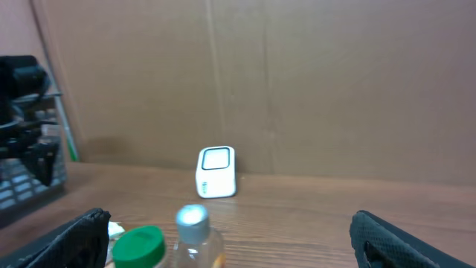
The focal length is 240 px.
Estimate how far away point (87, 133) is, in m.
0.937
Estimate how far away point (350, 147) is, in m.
0.577
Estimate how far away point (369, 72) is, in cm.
51.9
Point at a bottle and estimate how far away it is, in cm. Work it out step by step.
Position in the image: (198, 249)
Endpoints: (179, 236), (221, 236)
Apparent size = 221 - 179 = 42 px
True size ≈ 4.3 cm
Distance from the camera = focal length × true size / apparent size = 240 × 4.3 / 42 = 24.6 cm
